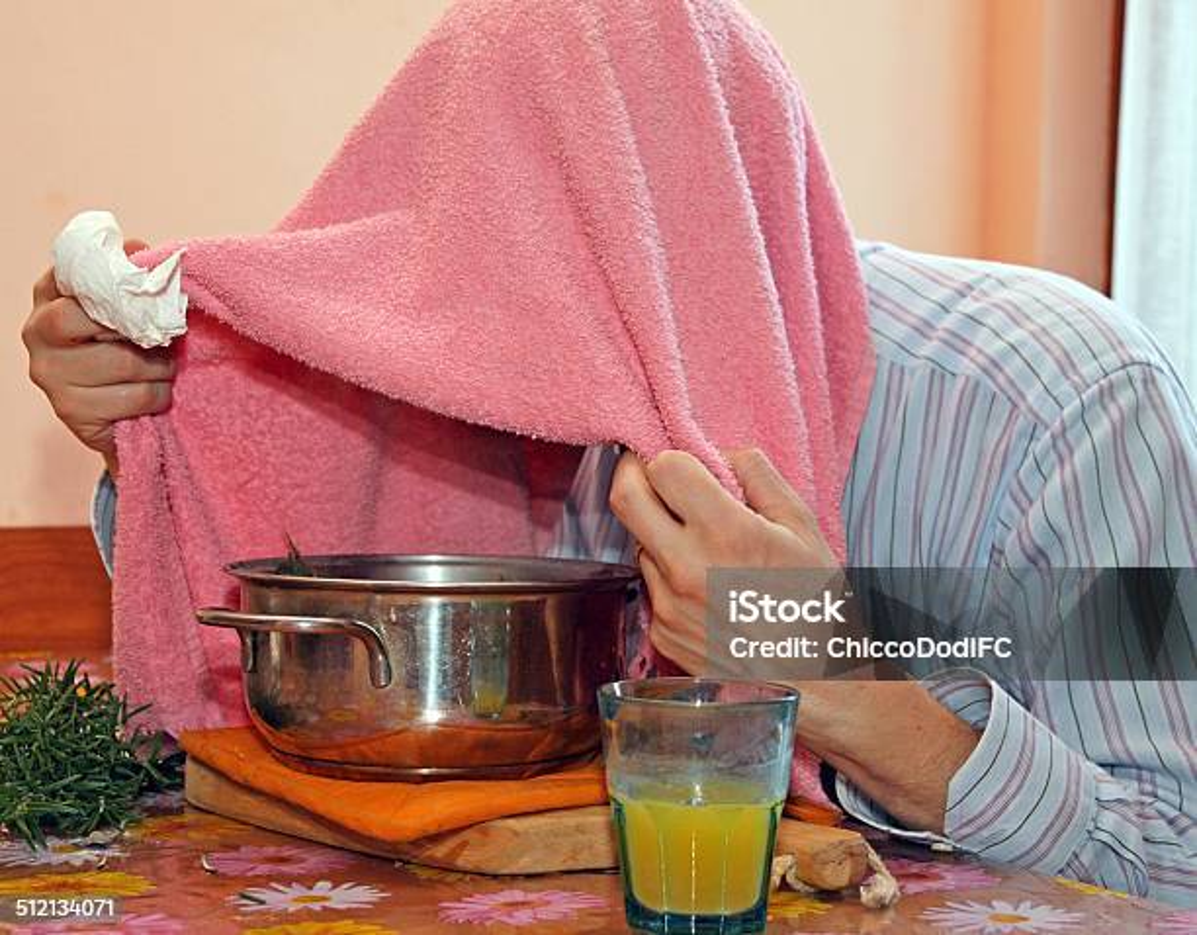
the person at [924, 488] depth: 140.7 centimeters
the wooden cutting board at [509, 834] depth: 118.3 centimeters
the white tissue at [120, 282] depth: 135.3 centimeters
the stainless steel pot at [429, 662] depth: 120.7 centimeters
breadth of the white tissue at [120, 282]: 5.8 centimeters
